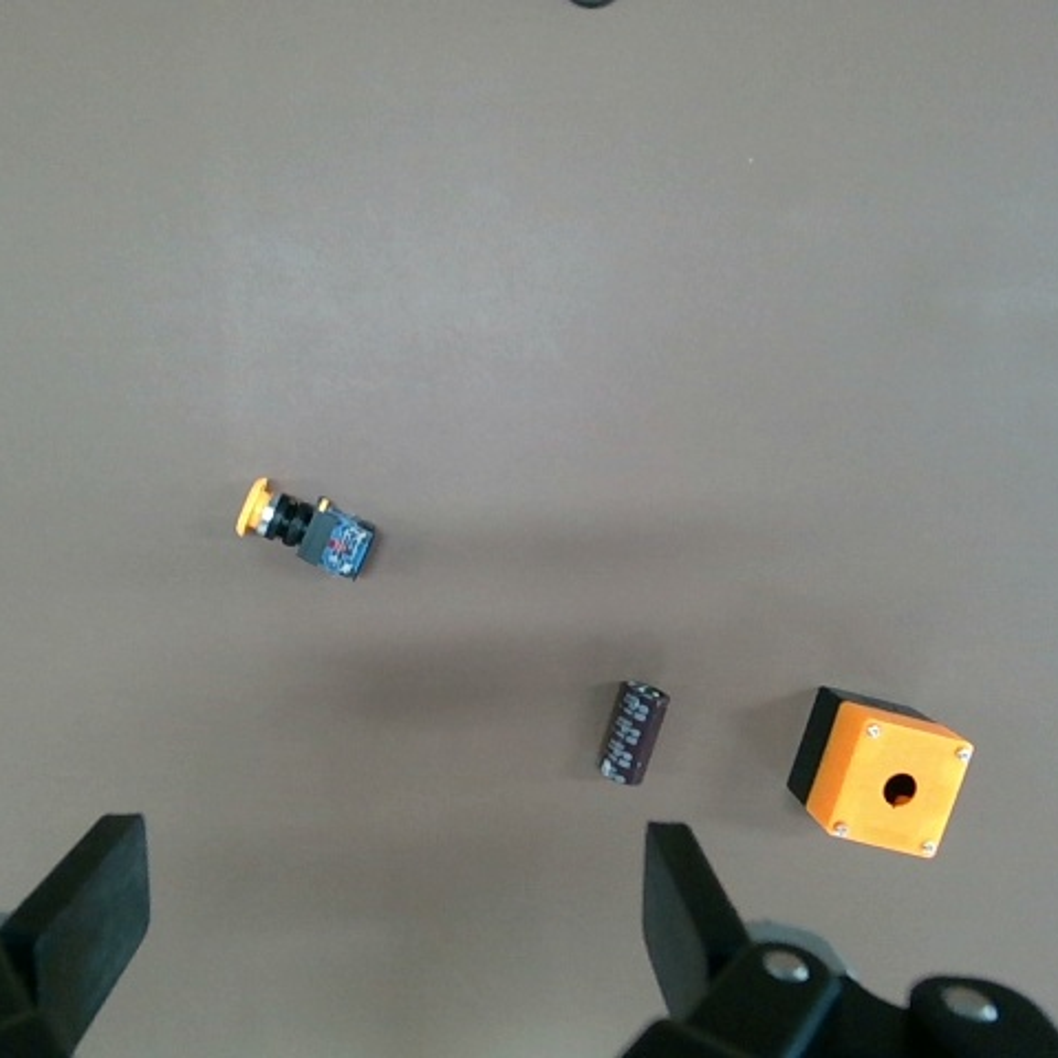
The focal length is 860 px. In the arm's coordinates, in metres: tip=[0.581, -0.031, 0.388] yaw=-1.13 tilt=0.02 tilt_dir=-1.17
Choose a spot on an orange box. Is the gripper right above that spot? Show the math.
Orange box: at (878, 768)
Spot straight below the gripper: (425, 555)
Gap right in the image ≈ 0.271 m
Gap up in the image ≈ -0.126 m
Image right, in the arm's axes = (cos(yaw), sin(yaw)) = (cos(-1.13), sin(-1.13)) = (0.427, -0.904)
Image up, in the arm's axes = (-sin(yaw), cos(yaw)) = (0.904, 0.427)
Move = gap right × image right + gap up × image up = 0.271 × (0.427, -0.904) + (-0.126) × (0.904, 0.427) = (0.002, -0.299) m
New position = tip + move = (0.581, -0.031) + (0.002, -0.299) = (0.583, -0.330) m
Distance to move = √(0.002² + (-0.299)²) = 0.299 m
Lined up (within 0.02 m)? 0.299 ≥ 0.02, so no
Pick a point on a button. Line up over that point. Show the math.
Button: at (305, 532)
Spot straight below the gripper: (425, 555)
Gap right in the image ≈ -0.072 m
Gap up in the image ≈ 0.018 m
Image right, in the arm's axes = (cos(yaw), sin(yaw)) = (cos(-1.13), sin(-1.13)) = (0.427, -0.904)
Image up, in the arm's axes = (-sin(yaw), cos(yaw)) = (0.904, 0.427)
Move = gap right × image right + gap up × image up = -0.072 × (0.427, -0.904) + 0.018 × (0.904, 0.427) = (-0.014, 0.073) m
New position = tip + move = (0.581, -0.031) + (-0.014, 0.073) = (0.567, 0.042) m
Distance to move = √((-0.014)² + 0.073²) = 0.074 m
Lined up before moving (within 0.02 m)? 0.074 ≥ 0.02, so no
